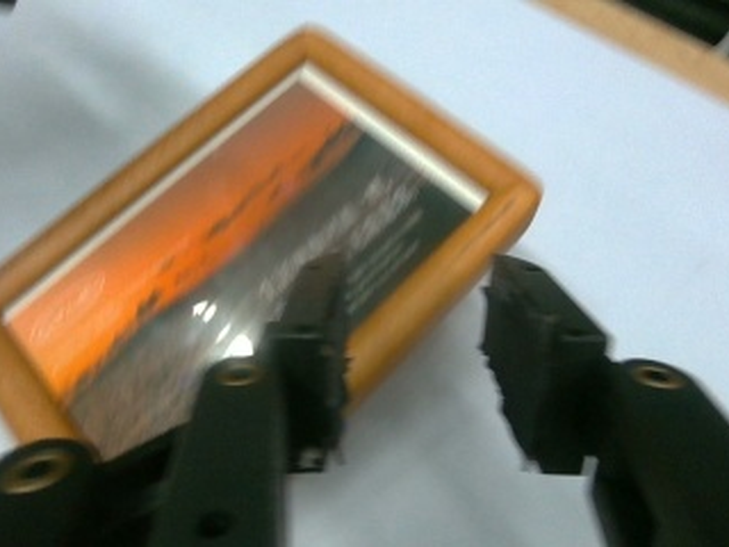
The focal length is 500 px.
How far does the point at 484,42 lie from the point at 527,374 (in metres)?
0.286

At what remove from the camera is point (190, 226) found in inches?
6.81

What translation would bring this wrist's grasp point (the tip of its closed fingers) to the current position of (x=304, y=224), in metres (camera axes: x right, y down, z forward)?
(-0.030, -0.023, 0.056)

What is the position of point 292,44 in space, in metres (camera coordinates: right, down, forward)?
(-0.028, -0.090, 0.194)

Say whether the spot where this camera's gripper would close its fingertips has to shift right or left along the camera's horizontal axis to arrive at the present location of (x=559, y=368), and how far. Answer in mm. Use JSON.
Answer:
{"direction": "right", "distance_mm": 20}

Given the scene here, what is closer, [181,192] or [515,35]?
[181,192]

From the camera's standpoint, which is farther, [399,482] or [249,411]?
[399,482]

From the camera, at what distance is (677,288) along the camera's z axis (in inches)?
8.57

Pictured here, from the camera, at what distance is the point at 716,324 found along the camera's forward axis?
0.208 metres

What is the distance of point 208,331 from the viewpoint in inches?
6.22

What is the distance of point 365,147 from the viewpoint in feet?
0.581

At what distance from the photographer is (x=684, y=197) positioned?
24.9cm

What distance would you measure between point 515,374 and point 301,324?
37mm

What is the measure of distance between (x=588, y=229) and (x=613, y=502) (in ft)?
0.631

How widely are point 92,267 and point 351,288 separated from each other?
0.091 metres

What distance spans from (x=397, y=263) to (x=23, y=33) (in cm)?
27.2

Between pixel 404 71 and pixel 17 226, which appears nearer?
pixel 17 226

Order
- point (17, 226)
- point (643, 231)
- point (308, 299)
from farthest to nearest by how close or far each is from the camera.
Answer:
point (643, 231), point (17, 226), point (308, 299)

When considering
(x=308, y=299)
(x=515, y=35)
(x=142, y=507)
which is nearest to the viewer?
(x=142, y=507)

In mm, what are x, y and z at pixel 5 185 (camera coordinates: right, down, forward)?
(-161, -39, 222)

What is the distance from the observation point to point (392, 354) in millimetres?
148

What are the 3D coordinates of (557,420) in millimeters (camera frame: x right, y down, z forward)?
(30, 23, 77)

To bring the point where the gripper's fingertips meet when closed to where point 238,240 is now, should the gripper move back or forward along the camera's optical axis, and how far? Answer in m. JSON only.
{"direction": "forward", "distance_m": 0.057}

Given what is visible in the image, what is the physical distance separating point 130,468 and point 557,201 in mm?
224

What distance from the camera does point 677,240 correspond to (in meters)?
0.232

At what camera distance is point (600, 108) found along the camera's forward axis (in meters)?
0.283

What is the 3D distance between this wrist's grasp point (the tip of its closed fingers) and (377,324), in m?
0.038
